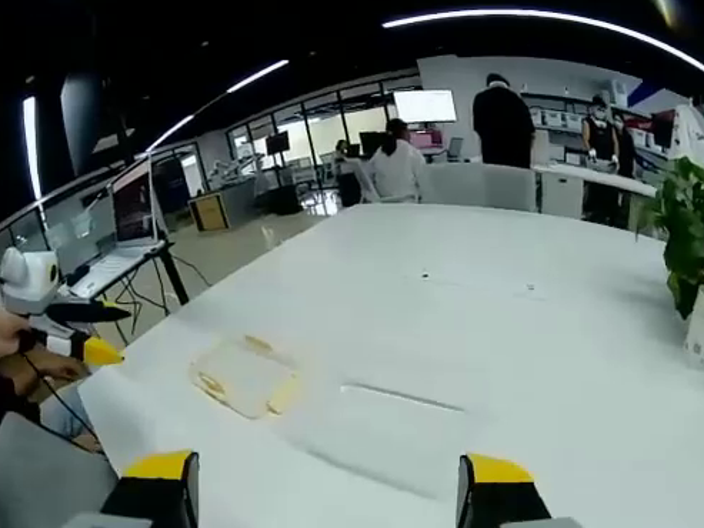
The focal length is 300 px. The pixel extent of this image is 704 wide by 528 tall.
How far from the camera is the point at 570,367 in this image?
0.302 metres

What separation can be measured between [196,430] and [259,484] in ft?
0.413

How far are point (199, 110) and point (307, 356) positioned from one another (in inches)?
218.26

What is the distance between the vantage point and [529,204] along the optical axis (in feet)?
3.109

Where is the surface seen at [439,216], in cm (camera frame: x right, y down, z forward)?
(29.4, -16.7, 98.5)

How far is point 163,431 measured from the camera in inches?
11.57

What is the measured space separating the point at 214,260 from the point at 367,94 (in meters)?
4.182

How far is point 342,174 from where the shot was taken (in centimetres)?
444.9

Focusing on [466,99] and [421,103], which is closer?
[421,103]

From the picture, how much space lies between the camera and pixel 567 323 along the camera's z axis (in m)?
0.382

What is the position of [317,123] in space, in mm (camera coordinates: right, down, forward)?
(-593, -2730, 5328)

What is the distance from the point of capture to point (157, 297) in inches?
101.91

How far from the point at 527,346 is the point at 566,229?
0.633 meters

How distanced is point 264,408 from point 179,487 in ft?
0.932

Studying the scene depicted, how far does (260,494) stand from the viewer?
216mm

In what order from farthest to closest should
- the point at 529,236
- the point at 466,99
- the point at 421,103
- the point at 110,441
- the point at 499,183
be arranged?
the point at 466,99, the point at 421,103, the point at 499,183, the point at 529,236, the point at 110,441

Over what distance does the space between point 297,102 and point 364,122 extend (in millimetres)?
1328

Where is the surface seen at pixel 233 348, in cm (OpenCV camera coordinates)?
(-19.4, 13.6, 45.2)

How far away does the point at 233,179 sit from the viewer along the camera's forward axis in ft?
16.359

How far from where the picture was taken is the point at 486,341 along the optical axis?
38.2 cm

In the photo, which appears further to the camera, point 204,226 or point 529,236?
point 204,226

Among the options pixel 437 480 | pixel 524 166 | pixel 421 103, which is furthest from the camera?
pixel 421 103

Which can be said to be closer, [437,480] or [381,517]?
[381,517]
